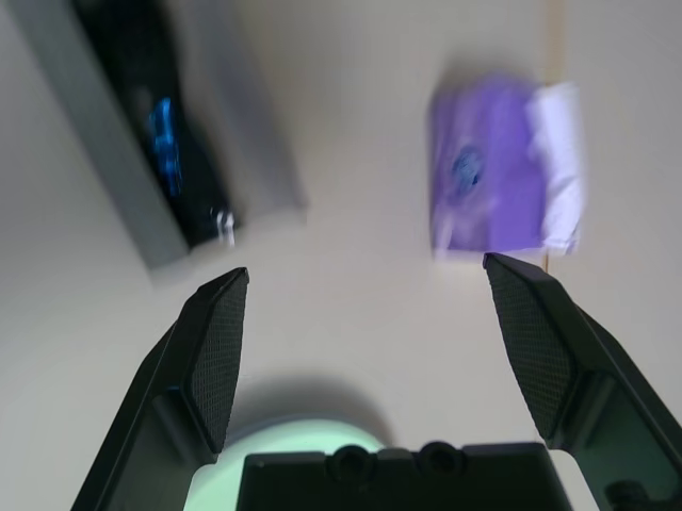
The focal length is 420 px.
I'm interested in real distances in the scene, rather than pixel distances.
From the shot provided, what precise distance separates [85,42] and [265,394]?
0.722ft

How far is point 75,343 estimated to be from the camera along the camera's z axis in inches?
8.67

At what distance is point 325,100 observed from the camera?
11.24 inches

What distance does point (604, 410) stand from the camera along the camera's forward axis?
0.255ft

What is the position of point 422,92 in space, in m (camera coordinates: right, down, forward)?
(0.066, -0.128, 0.326)

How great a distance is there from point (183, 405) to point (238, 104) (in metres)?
0.214

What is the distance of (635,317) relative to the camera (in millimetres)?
499

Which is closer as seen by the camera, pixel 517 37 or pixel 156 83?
pixel 156 83

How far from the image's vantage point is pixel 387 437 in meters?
0.327

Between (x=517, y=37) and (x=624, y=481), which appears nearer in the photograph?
(x=624, y=481)

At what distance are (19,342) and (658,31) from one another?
2.236ft

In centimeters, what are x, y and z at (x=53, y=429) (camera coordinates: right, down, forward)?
(-14.9, 9.1, 21.7)

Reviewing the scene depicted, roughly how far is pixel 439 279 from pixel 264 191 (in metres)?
0.162

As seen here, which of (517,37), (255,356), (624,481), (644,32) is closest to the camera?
(624,481)

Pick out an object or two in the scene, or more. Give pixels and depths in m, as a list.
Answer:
- purple tissue box [500, 182]: 0.283 m

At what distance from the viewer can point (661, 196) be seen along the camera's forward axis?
514 mm

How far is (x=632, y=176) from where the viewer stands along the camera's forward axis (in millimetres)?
479

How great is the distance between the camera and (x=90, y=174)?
0.219 meters
